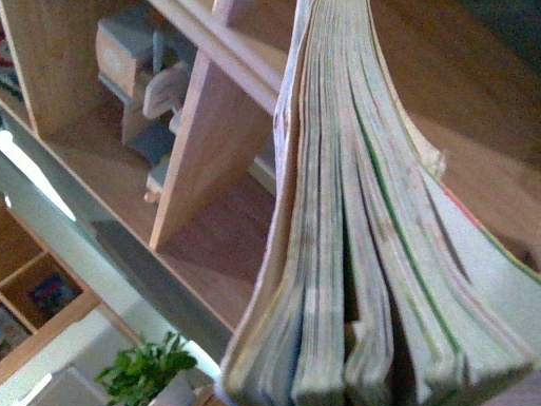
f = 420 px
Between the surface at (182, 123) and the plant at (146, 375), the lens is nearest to the surface at (182, 123).
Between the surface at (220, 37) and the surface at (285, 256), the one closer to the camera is the surface at (285, 256).
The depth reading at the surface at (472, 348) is 5.7 cm.
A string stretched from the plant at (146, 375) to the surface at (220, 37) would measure 140.4 cm.
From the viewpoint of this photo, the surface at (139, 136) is 91.8 cm away.
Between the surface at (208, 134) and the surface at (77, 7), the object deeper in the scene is the surface at (77, 7).
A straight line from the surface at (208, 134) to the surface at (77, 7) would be 33.3 cm long.
